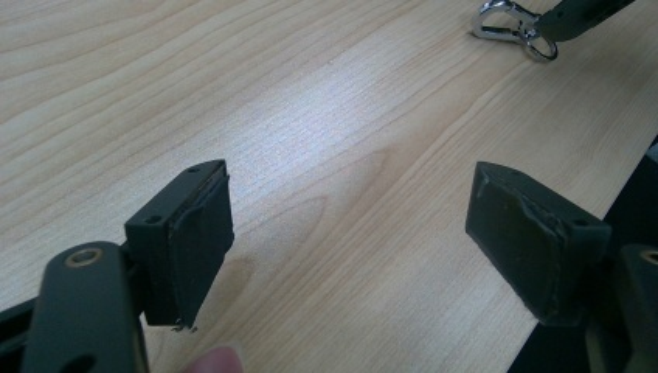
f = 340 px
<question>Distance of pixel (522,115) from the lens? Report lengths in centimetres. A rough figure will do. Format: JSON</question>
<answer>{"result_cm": 19}</answer>
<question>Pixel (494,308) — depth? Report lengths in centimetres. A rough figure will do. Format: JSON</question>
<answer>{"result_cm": 14}</answer>
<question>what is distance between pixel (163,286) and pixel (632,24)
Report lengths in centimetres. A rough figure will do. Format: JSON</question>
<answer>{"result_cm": 35}</answer>
